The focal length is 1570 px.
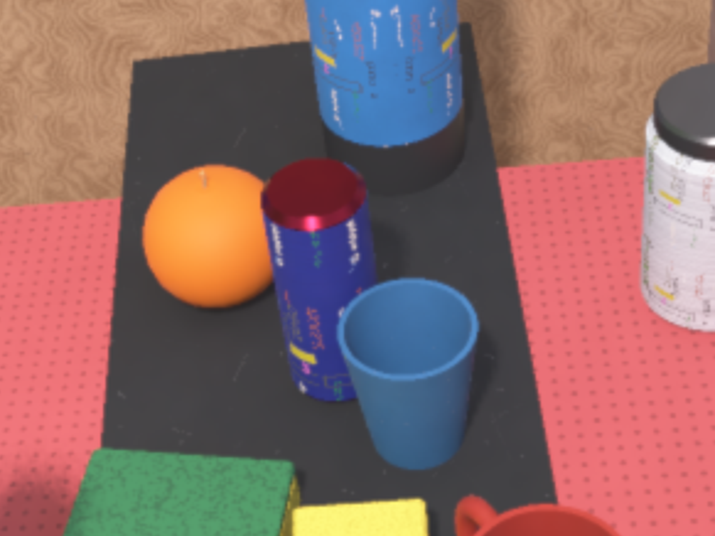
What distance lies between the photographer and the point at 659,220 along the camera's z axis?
82.4cm

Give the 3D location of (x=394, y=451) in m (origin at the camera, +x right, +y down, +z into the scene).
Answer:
(0.019, 0.094, 0.802)

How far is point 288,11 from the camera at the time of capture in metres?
1.28

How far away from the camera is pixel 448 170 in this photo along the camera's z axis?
972 millimetres

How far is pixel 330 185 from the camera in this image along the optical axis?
0.77 metres

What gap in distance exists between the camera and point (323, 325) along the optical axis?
2.636ft

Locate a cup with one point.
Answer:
(409, 345)

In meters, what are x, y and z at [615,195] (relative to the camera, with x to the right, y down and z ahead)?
(0.155, -0.043, 0.951)

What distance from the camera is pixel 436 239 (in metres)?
0.94

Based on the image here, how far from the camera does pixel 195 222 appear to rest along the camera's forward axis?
86.0 centimetres

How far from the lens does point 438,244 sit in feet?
3.06
